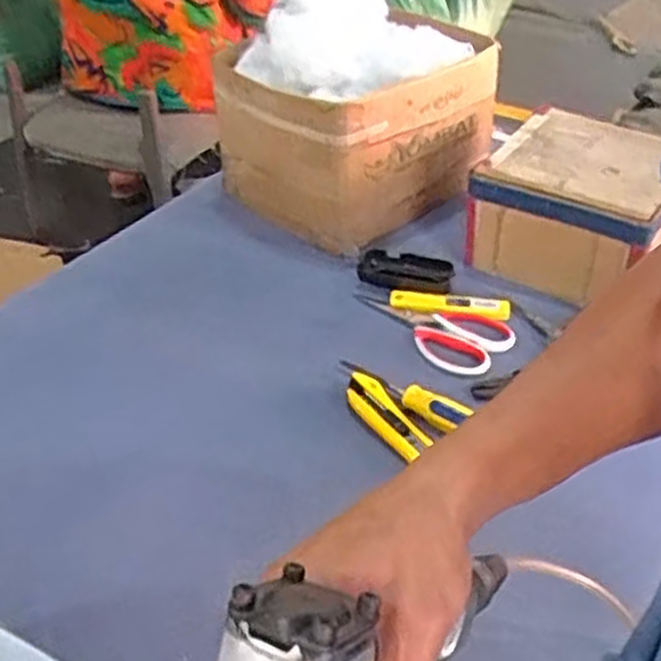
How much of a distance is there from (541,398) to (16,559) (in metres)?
0.477

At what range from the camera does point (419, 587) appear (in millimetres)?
315

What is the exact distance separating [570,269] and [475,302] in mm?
116

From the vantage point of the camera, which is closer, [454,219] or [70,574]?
[70,574]

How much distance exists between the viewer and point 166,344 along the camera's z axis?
94.0 centimetres

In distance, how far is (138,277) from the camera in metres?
1.046

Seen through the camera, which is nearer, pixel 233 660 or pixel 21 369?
pixel 233 660

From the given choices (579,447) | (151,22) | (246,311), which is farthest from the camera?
(151,22)

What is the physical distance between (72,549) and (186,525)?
0.091 metres

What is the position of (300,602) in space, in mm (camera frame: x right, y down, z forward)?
(-10, 92, 284)

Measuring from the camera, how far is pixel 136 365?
913 millimetres

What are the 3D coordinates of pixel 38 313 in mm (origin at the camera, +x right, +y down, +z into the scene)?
(-334, -19, 990)

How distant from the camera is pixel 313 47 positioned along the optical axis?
101.7cm

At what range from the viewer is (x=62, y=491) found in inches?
29.63

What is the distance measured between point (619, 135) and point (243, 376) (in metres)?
0.558

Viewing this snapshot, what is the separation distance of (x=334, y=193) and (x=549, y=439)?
677mm

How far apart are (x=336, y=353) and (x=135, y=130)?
1514mm

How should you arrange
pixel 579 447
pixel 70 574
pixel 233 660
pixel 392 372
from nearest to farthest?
pixel 233 660 → pixel 579 447 → pixel 70 574 → pixel 392 372

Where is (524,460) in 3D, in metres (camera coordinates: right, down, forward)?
(0.087, 0.059, 0.372)

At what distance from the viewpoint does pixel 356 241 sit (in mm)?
1046

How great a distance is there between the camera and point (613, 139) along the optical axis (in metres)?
1.019

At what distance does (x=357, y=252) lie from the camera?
3.440ft

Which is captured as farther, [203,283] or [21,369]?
[203,283]
